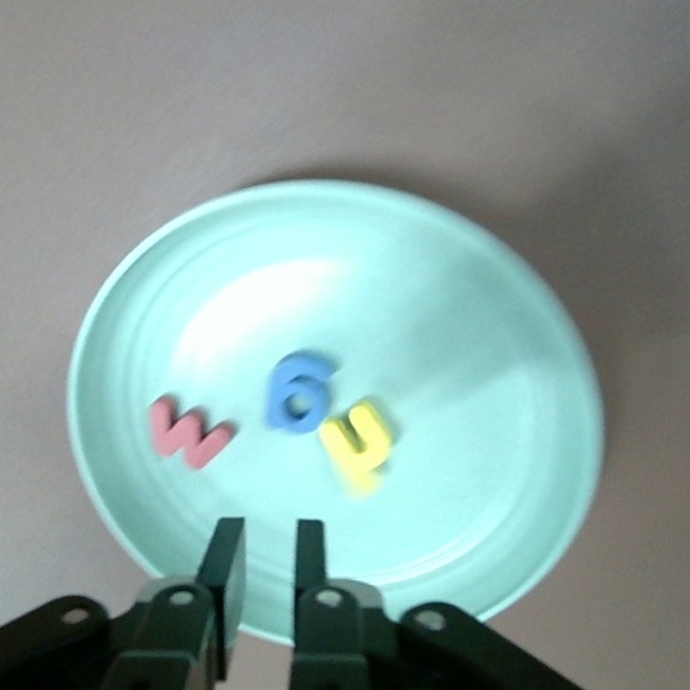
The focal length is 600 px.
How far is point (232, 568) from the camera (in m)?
0.14
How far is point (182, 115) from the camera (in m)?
0.21
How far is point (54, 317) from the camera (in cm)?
25.5
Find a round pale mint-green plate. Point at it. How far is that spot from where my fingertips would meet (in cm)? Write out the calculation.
Where the fingertips would meet: pixel (268, 572), depth ~ 16.4 cm
Round pale mint-green plate: pixel (436, 324), depth ~ 22.1 cm
Ahead = object depth - fingertip depth = 22.1 - 16.4 = 5.7 cm
Right of the fingertips ~ 5.9 cm
Down from the fingertips ~ -7.0 cm
Distance = sqrt(ahead**2 + right**2 + down**2) = sqrt(5.7**2 + 5.9**2 + (-7.0)**2) = 10.8 cm
